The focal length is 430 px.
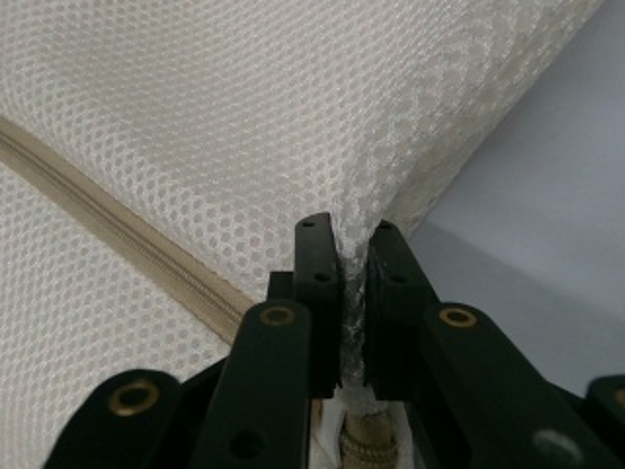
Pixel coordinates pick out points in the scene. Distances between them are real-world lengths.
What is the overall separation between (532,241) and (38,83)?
19.5 cm

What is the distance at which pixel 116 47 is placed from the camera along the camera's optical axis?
0.175 meters

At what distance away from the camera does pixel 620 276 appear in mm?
112

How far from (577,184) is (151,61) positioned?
0.527 ft

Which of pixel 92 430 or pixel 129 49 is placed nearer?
pixel 92 430

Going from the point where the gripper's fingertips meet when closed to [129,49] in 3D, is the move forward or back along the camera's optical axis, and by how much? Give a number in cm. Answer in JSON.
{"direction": "forward", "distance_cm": 6.2}

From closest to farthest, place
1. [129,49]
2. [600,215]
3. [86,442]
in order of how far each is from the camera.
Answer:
[86,442]
[600,215]
[129,49]

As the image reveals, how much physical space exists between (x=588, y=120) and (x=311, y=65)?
0.086 metres

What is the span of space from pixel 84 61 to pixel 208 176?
0.087 m

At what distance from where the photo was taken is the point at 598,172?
4.65 inches

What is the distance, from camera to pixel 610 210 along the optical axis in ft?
0.379

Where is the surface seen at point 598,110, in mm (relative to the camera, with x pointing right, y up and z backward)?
(81, 35, -120)

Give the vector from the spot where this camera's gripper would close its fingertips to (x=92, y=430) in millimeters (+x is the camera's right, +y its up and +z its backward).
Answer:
(-33, -17, 63)

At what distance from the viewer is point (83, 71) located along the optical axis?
0.562 feet

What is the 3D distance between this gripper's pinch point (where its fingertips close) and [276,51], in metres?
0.087

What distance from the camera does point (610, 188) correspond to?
0.116m

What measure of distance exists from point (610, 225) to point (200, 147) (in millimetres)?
129

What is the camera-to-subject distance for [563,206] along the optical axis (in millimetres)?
120

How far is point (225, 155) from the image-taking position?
0.480 feet

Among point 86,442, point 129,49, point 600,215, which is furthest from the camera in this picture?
point 129,49

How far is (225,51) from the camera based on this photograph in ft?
0.544

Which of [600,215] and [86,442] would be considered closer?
[86,442]

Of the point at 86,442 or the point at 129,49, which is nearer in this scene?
the point at 86,442

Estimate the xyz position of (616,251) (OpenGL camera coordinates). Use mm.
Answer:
(81, -4, -113)

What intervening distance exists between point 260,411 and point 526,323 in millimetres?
96

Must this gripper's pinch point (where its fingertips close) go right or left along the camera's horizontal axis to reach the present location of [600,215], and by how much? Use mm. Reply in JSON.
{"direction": "right", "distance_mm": 72}

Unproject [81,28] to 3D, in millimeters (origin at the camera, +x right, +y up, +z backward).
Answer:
(-98, 88, -177)
